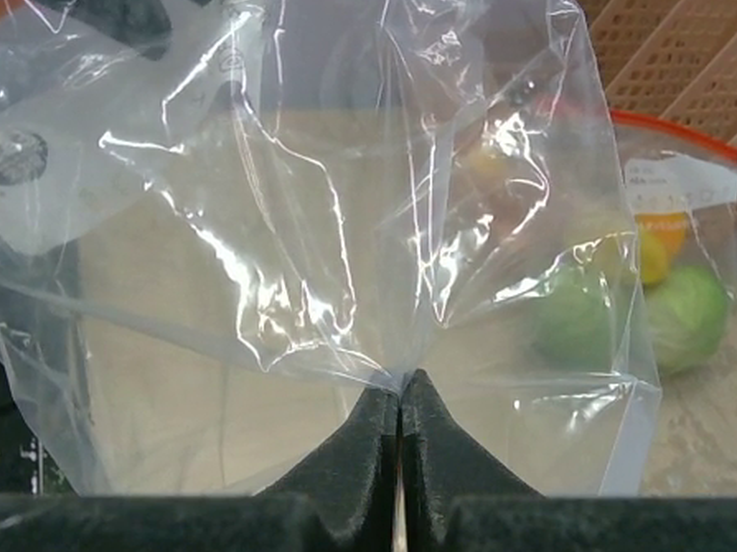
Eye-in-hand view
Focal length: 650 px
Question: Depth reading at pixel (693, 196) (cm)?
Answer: 57.9 centimetres

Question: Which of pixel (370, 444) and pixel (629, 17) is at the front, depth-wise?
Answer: pixel (370, 444)

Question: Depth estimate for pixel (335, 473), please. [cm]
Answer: 8.5 centimetres

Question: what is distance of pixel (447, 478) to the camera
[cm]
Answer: 8.2 centimetres

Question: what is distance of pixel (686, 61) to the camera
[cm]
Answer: 73.7 centimetres

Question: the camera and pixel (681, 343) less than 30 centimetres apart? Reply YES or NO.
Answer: NO

